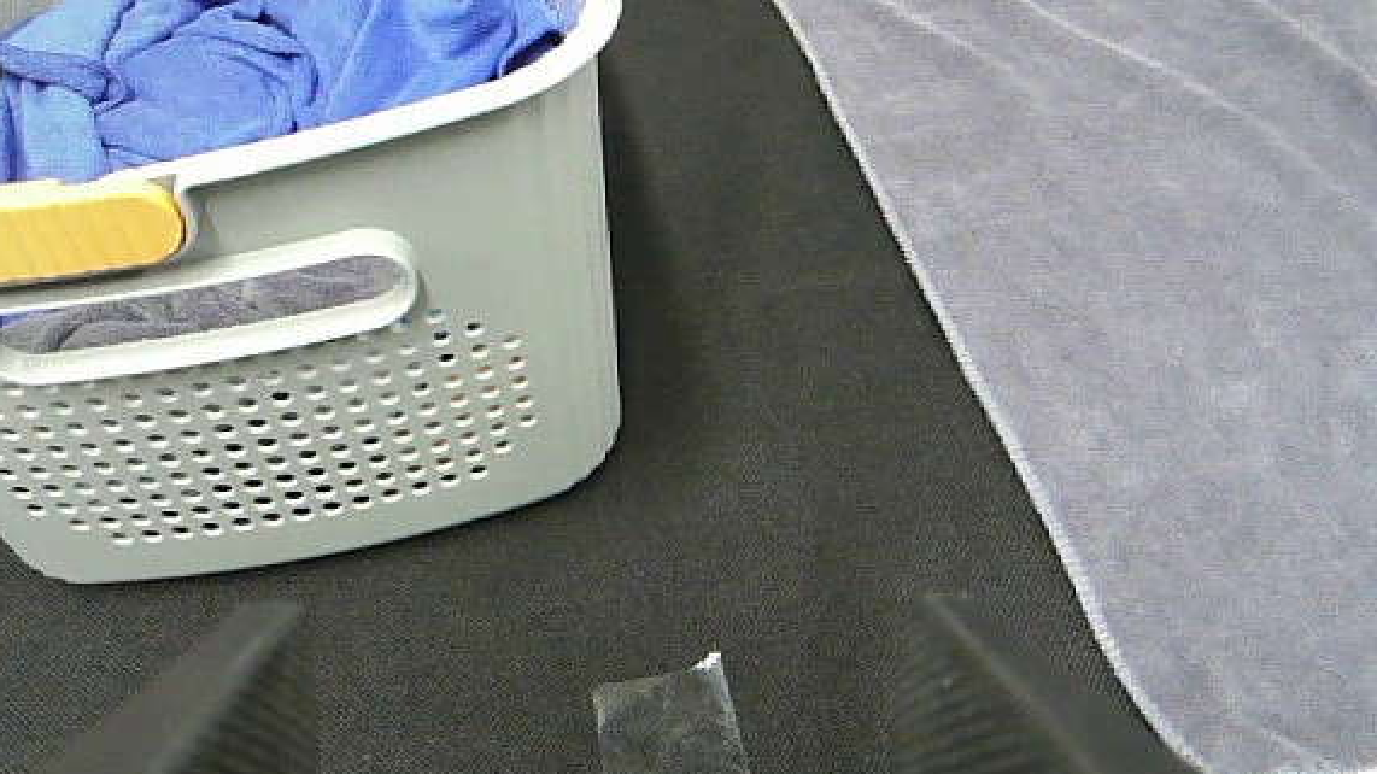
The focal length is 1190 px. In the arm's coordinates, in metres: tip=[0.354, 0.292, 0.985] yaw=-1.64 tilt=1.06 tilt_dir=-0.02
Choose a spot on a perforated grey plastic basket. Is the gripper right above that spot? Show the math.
Perforated grey plastic basket: pixel (442, 401)
Going straight down, the gripper lands: below the image
Offset right in the image: about -0.062 m
Offset up in the image: about 0.182 m
Image right, in the arm's axes = (cos(yaw), sin(yaw)) = (cos(-1.64), sin(-1.64)) = (-0.069, -0.998)
Image up, in the arm's axes = (-sin(yaw), cos(yaw)) = (0.998, -0.069)
Move = offset right * image right + offset up * image up = -0.062 * (-0.069, -0.998) + 0.182 * (0.998, -0.069) = (0.186, 0.049) m
Goal = tip + move = (0.354, 0.292) + (0.186, 0.049) = (0.540, 0.341) m
Distance to move = sqrt(0.186^2 + 0.049^2) = 0.192 m
Lined up (within 0.02 m)? 0.192 >= 0.02, so no
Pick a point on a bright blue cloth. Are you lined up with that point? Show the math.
Bright blue cloth: pixel (184, 56)
Going straight down, the gripper lands: below the image
Offset right in the image: about -0.184 m
Offset up in the image: about 0.367 m
Image right, in the arm's axes = (cos(yaw), sin(yaw)) = (cos(-1.64), sin(-1.64)) = (-0.069, -0.998)
Image up, in the arm's axes = (-sin(yaw), cos(yaw)) = (0.998, -0.069)
Move = offset right * image right + offset up * image up = -0.184 * (-0.069, -0.998) + 0.367 * (0.998, -0.069) = (0.379, 0.158) m
Goal = tip + move = (0.354, 0.292) + (0.379, 0.158) = (0.733, 0.450) m
Distance to move = sqrt(0.379^2 + 0.158^2) = 0.411 m
Lined up (within 0.02 m)? 0.411 >= 0.02, so no
